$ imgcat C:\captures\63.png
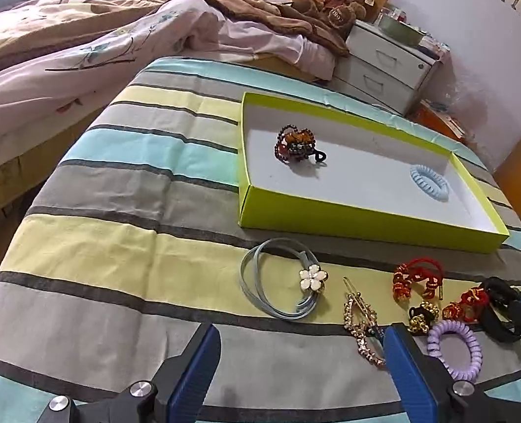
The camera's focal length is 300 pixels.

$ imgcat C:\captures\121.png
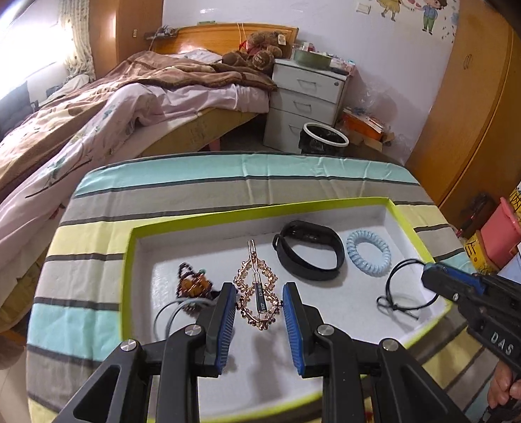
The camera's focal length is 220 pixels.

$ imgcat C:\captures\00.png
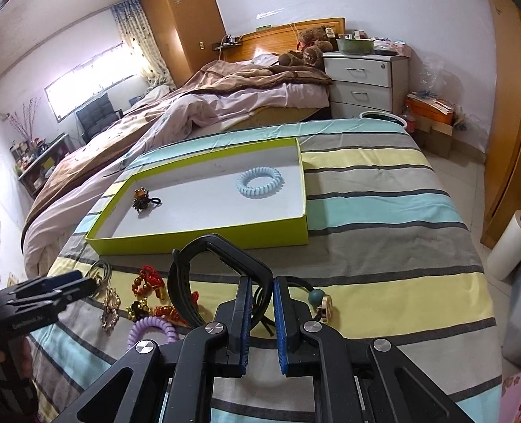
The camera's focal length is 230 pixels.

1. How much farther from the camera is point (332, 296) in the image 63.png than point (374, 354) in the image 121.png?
4.8 inches
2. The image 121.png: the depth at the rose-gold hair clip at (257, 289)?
5.1 inches
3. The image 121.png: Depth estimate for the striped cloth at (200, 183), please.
9.9 inches
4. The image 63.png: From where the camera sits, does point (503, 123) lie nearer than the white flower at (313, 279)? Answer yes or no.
no
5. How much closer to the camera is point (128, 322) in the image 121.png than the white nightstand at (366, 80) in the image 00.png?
32.1 inches
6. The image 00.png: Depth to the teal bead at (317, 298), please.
5.8 inches
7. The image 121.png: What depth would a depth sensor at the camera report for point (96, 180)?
9.5 inches
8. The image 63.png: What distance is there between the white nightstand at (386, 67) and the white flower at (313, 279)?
50.6 inches
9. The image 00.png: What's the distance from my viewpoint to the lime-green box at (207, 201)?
10.7 inches
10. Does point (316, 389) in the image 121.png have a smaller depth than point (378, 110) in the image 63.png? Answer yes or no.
yes
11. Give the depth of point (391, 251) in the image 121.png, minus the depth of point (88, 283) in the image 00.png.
1.6 inches
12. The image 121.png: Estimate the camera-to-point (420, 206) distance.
11.3 inches
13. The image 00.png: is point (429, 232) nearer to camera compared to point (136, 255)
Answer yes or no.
yes
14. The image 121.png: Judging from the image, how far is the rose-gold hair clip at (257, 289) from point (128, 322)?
3.7 inches
